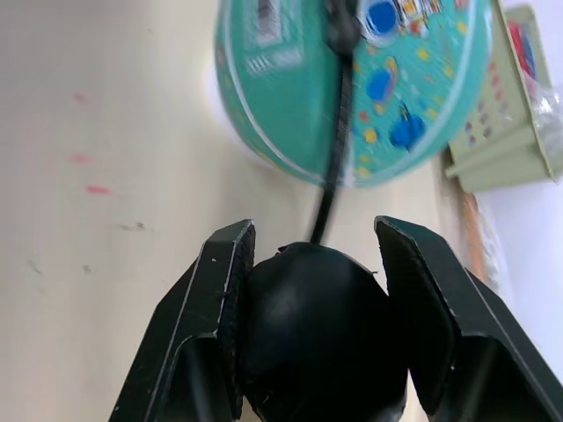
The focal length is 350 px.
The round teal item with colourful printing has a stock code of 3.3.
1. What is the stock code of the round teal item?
3.3
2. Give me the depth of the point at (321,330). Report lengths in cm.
Approximately 7.1 centimetres.
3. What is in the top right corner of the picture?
It is a pale green plastic basket with holes in its side.
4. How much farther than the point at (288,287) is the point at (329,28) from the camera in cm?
Approximately 7.6 centimetres.
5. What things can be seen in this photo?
There is a rounded black object with a thin black rod behind it, a round teal item with colourful printing, a pale green basket, and the black gripper fingers.
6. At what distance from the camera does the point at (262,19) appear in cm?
Approximately 15.8 centimetres.
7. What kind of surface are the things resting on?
A pale, flat surface with a few marks
